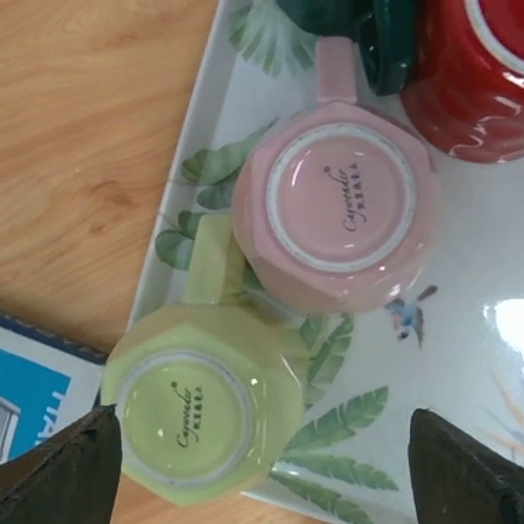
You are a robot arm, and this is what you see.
**Question:** Looking from the camera, where would a wedge on the pink mug at column 339, row 188 stop it from drifting sideways into the yellow-green mug at column 205, row 363, right or left?
**Answer:** left

**Question:** Reading the picture as a north-up map, is the pink mug at column 339, row 188 further south than the yellow-green mug at column 205, row 363?
**Answer:** no

**Question:** Counting objects from the left edge of the photo, would the pink mug at column 339, row 188 be counted before the yellow-green mug at column 205, row 363?
**Answer:** no

**Question:** To drag a selection box from the center of the pink mug at column 339, row 188 to the center of the yellow-green mug at column 205, row 363 in top-origin pixel coordinates, would the y displacement be negative or positive?
**Answer:** positive

